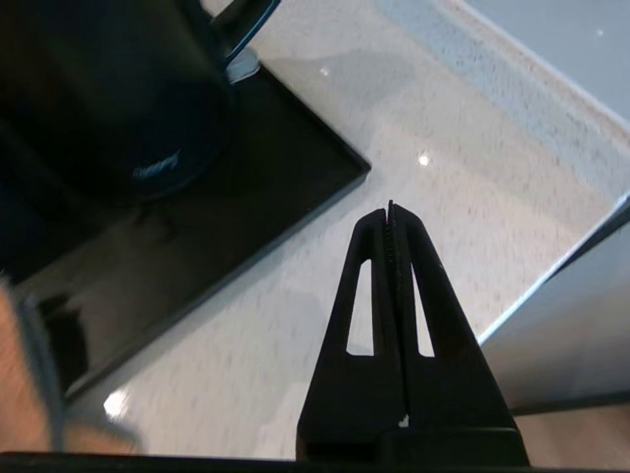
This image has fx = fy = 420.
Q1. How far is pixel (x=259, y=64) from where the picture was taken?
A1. Roughly 33.9 cm

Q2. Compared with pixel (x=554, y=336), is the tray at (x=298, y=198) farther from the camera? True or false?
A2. False

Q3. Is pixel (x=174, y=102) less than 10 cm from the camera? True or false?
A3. False

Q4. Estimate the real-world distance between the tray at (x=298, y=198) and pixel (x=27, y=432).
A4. Roughly 19.1 cm

